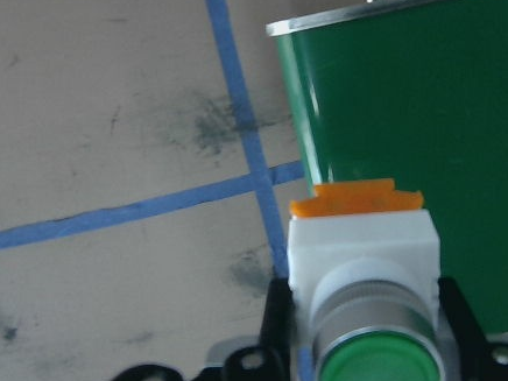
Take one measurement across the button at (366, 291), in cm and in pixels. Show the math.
Real size ≈ 3.6 cm
Endpoints: (291, 298), (438, 285)
Size in pixels = √((438 − 291)² + (298 − 285)²) = 148 px
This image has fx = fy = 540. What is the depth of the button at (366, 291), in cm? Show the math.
Distance = focal length × real size ÷ size in pixels = 540 × 3.6 ÷ 148 = 13.1 cm
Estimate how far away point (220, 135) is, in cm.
29.8
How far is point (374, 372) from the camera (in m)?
0.111
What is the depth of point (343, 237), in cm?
13.0
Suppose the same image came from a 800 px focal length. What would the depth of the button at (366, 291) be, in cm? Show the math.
Distance = focal length × real size ÷ size in pixels = 800 × 3.6 ÷ 148 = 19.5 cm
